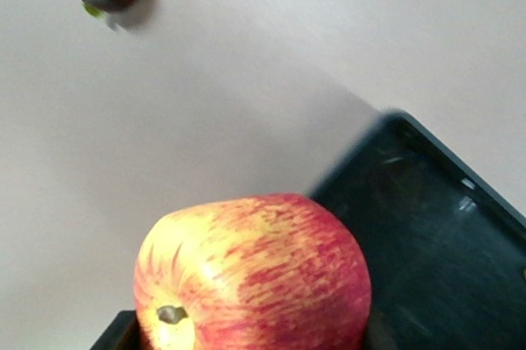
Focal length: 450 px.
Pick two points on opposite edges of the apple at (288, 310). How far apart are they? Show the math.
Actual size ≈ 7.0 cm
Endpoints: (141, 332), (370, 299)
Size in the image = √((370 - 141)² + (332 - 299)²) = 231 px
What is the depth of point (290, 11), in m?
0.39
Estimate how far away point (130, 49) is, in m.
0.44
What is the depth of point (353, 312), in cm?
13.0
